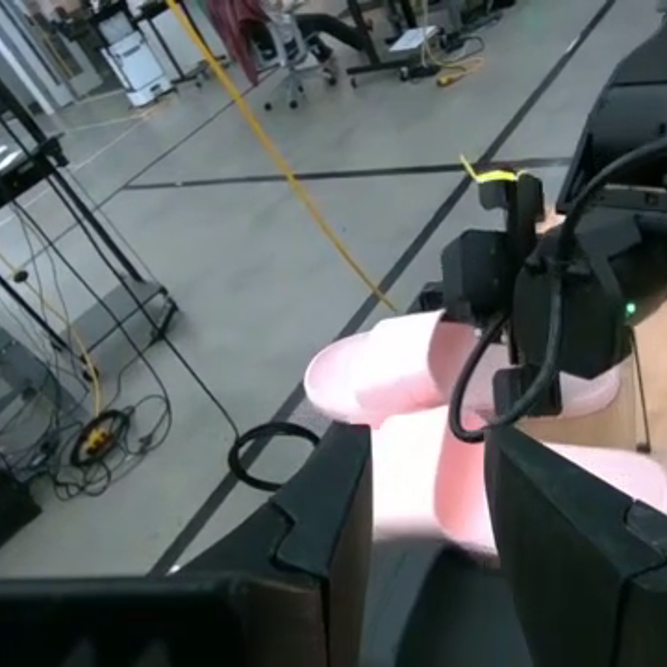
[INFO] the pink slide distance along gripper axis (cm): 37.2
